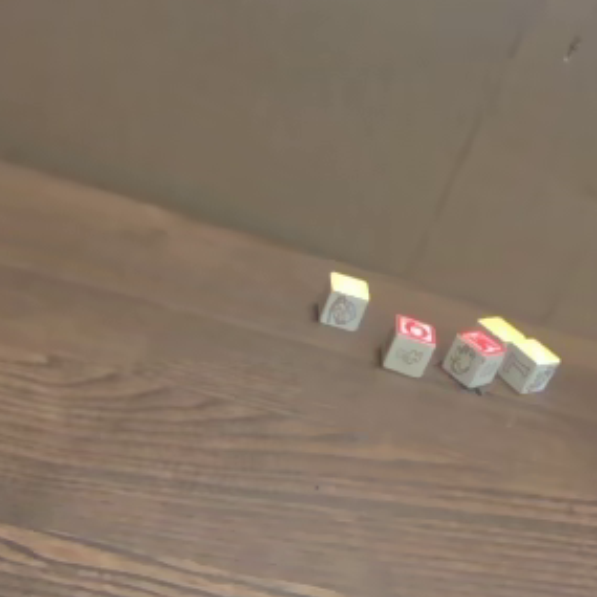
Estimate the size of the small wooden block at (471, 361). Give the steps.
Physical size ≈ 4.0 cm
Opposite edges: (459, 382), (488, 336)
Size in the image = √((488 − 459)² + (382 − 336)²) = 54 px
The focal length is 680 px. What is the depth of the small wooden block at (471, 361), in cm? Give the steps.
Depth = focal length × physical size ÷ size in the image = 680 × 4.0 ÷ 54 = 50.4 cm
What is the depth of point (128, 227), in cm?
55.3
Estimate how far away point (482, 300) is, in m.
0.658
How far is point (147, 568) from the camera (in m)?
0.287
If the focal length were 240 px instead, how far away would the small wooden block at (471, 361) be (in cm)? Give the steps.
Depth = focal length × physical size ÷ size in the image = 240 × 4.0 ÷ 54 = 17.8 cm
